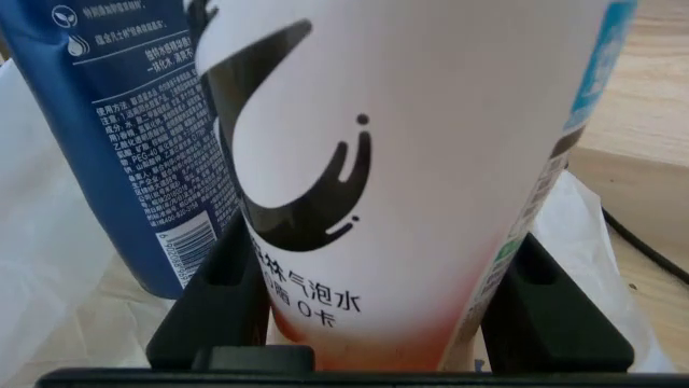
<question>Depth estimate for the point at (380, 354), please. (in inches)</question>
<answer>~3.0 inches.</answer>
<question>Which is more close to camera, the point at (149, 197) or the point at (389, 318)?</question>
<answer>The point at (389, 318).</answer>
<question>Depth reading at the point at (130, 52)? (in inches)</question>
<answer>~4.3 inches.</answer>
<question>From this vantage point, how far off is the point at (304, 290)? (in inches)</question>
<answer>~2.8 inches.</answer>
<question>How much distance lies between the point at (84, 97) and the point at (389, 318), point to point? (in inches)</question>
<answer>~4.0 inches.</answer>
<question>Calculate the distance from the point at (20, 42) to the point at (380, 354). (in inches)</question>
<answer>~4.5 inches.</answer>
